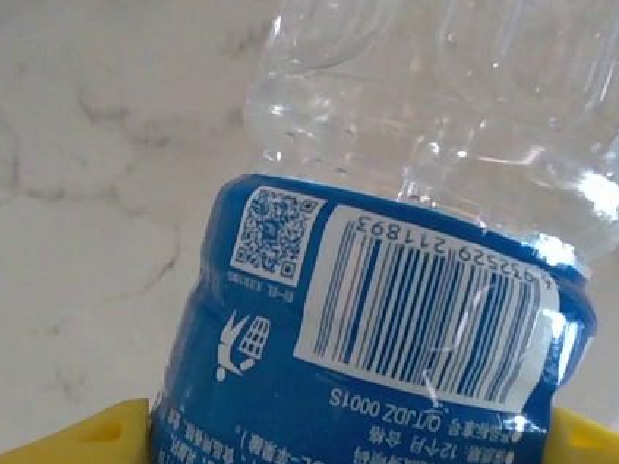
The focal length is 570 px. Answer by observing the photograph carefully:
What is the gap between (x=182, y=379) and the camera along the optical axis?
0.079 meters

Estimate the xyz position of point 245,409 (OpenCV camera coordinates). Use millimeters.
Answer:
(-8, 22, 70)

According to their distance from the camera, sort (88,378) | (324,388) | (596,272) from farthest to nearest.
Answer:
1. (596,272)
2. (88,378)
3. (324,388)

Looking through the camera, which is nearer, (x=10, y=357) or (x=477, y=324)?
(x=477, y=324)

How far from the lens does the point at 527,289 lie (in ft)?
0.234

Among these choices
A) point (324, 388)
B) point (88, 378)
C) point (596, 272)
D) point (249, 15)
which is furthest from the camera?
point (249, 15)

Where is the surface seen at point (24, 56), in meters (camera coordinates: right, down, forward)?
(-0.105, -0.065, 0.219)

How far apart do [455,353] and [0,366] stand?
17.0 centimetres

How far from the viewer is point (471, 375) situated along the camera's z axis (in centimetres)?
6.9

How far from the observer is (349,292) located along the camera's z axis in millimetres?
68

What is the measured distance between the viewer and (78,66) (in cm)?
22.0

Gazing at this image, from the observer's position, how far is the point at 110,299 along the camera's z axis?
196 millimetres

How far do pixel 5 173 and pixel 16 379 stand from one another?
0.236ft

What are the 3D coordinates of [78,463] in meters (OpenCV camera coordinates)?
(-0.030, 0.030, 0.073)

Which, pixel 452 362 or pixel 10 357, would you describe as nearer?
pixel 452 362

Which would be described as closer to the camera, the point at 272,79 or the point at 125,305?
the point at 125,305

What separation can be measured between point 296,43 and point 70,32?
0.085 meters

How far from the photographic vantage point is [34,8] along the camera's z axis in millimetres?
225

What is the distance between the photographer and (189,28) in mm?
228

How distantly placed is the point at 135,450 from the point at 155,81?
0.170 metres

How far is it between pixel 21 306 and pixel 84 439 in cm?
13.0

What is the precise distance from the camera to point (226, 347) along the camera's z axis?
0.243 feet
